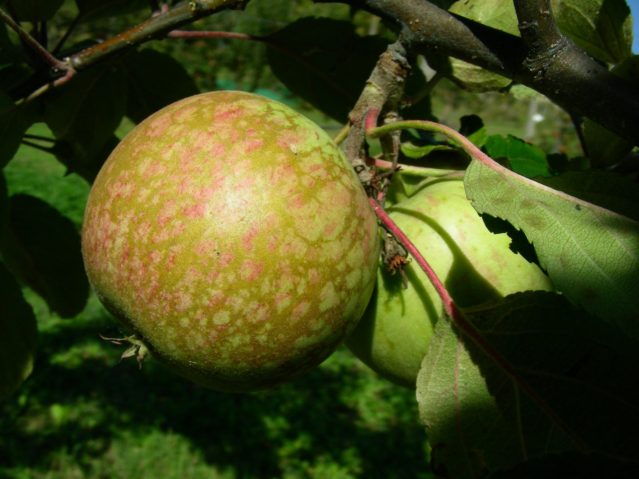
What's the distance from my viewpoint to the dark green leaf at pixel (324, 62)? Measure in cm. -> 27.8 cm
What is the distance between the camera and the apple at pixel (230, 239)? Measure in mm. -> 184 mm
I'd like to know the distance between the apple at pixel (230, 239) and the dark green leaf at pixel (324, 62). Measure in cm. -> 11.4 cm
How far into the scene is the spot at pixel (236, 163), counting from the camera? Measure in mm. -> 189 mm
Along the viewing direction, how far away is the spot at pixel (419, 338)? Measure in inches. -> 8.8 in
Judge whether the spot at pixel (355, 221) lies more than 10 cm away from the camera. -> yes
